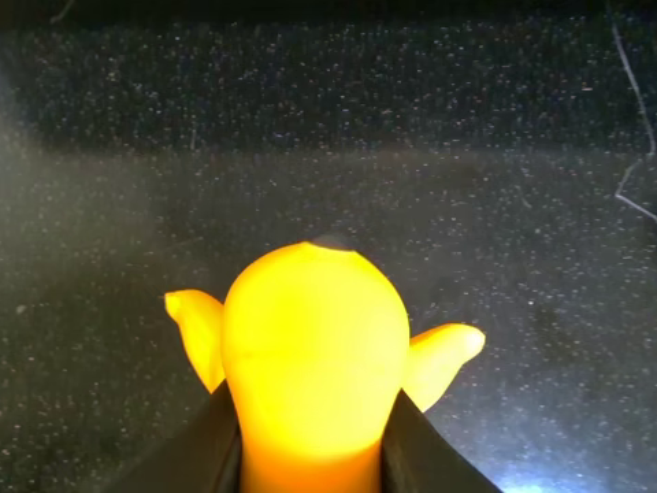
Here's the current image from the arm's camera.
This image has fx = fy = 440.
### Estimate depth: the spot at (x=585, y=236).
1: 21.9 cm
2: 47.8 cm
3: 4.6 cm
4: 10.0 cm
1

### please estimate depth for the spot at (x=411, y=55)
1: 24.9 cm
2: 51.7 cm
1

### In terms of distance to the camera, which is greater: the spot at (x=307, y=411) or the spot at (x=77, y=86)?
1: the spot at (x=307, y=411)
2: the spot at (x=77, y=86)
2

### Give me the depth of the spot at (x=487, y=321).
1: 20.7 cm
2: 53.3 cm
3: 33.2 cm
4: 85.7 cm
1

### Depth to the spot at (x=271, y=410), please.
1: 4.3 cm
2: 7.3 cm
2

